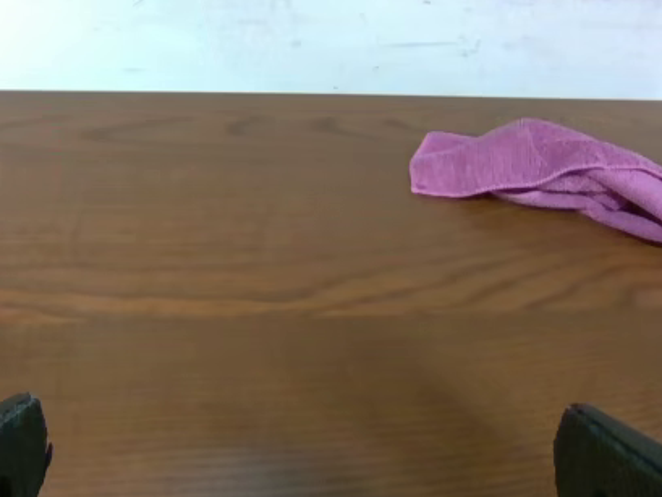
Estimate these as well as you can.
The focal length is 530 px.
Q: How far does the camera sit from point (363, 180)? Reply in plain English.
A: From the viewpoint of this photo, point (363, 180) is 46.2 cm away.
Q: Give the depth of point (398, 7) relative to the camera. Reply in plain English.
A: The estimated depth of point (398, 7) from the camera is 57.9 cm.
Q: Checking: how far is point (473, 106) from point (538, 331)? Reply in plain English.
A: Point (538, 331) lies at a distance from point (473, 106) of about 34.7 cm.
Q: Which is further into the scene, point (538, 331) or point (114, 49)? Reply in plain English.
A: Of point (538, 331) and point (114, 49), the more remote from the camera is point (114, 49).
